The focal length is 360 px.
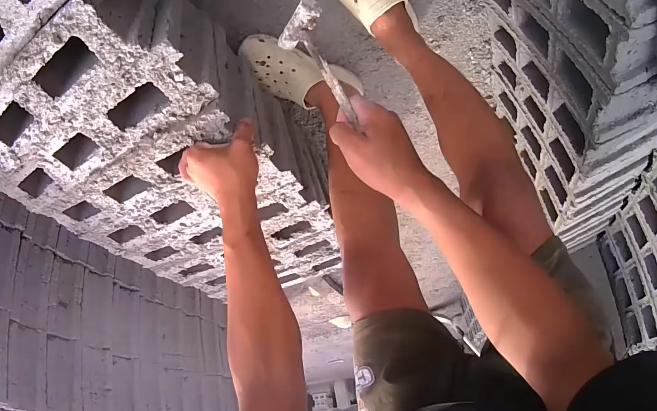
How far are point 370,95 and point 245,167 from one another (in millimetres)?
467

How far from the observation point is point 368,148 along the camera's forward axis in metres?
0.328

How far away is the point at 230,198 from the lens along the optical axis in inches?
14.67

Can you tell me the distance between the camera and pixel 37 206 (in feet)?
1.425

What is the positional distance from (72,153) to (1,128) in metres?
0.118

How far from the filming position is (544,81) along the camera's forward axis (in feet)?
1.676

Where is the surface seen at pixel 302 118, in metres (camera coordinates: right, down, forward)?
(-0.054, -0.186, 0.748)

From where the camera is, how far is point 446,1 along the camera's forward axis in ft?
1.941

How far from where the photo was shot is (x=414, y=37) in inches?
21.09

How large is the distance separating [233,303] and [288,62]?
1.391 ft

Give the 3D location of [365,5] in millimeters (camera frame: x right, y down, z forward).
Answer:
(69, -316, 505)

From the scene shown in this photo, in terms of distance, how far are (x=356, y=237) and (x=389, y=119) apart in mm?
199

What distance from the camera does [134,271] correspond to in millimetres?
903

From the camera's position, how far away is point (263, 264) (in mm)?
377

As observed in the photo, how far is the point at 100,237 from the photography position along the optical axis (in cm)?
54.8

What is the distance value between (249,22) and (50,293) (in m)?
0.731

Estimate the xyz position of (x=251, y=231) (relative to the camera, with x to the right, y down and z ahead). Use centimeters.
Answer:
(-8.3, 2.9, 38.4)

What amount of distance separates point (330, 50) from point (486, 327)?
22.07 inches
